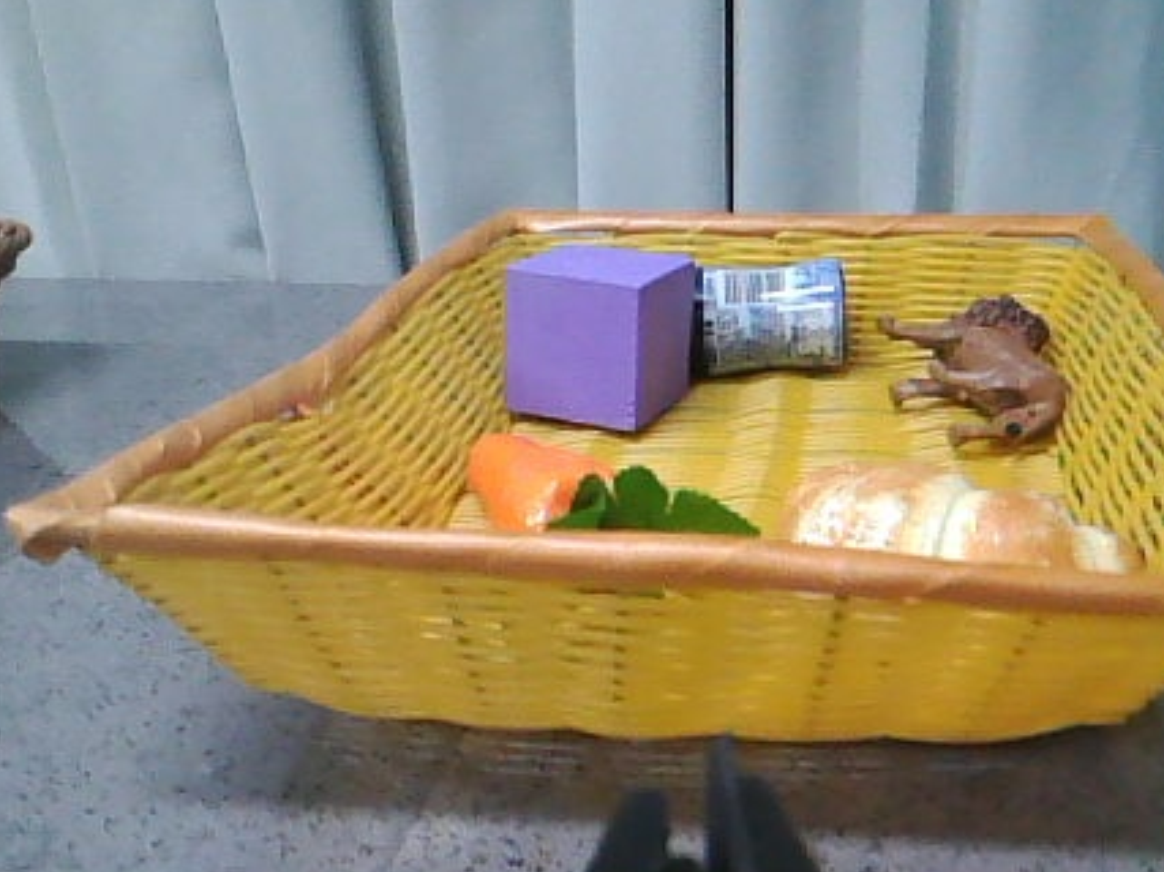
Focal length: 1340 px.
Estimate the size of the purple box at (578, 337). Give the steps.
True size ~ 7.8 cm
Edge pixels: (508, 337), (691, 337)
Apparent size = 691 - 508 = 183 px
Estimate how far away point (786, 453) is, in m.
0.52
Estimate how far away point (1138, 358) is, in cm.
46.2
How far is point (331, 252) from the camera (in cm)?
80.4
